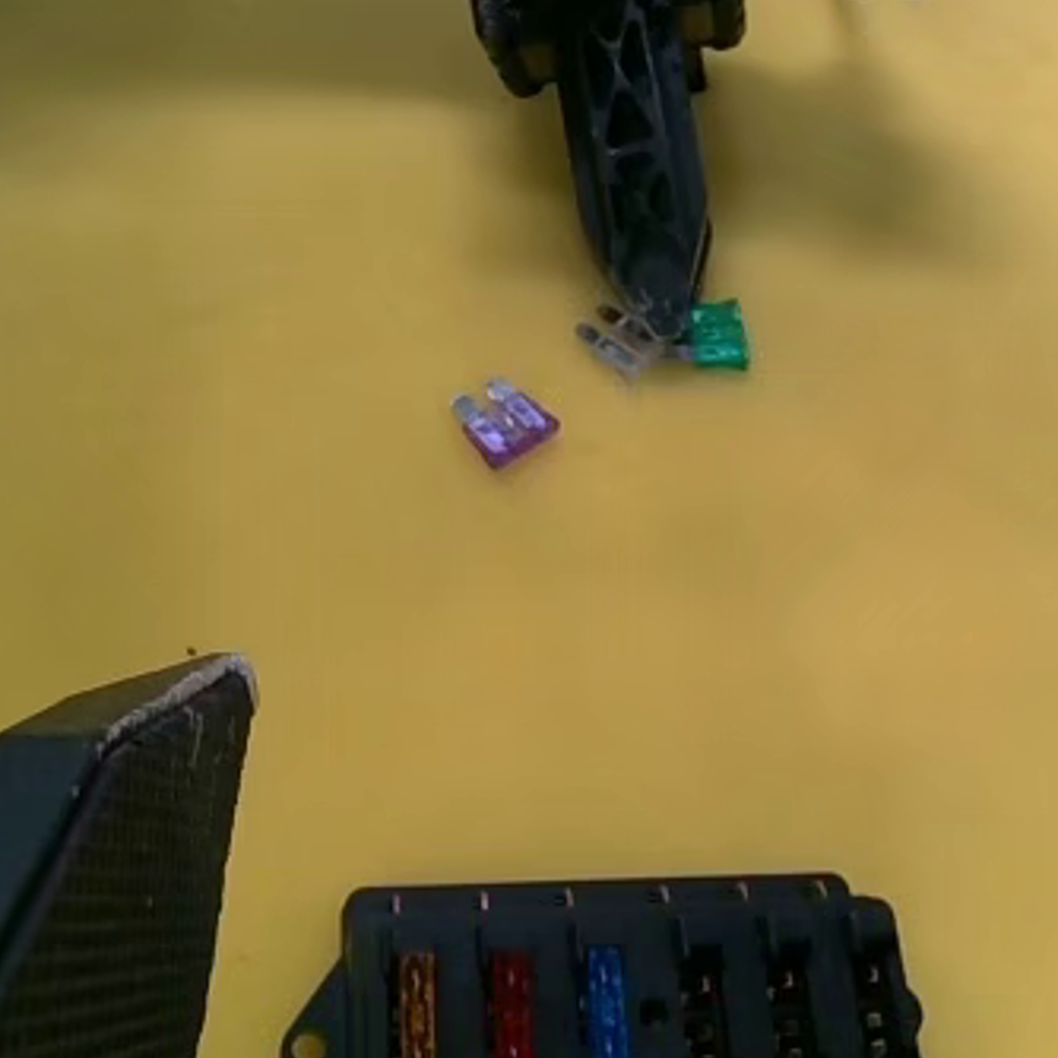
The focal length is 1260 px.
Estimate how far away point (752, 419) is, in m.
0.293
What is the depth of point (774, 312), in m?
0.309
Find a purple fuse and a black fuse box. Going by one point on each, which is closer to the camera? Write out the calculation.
Purple fuse: pixel (505, 419), depth: about 27.5 cm
Black fuse box: pixel (628, 1050), depth: about 19.3 cm
Depths: 19.3 < 27.5
Closer to the camera: black fuse box
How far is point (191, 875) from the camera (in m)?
0.089
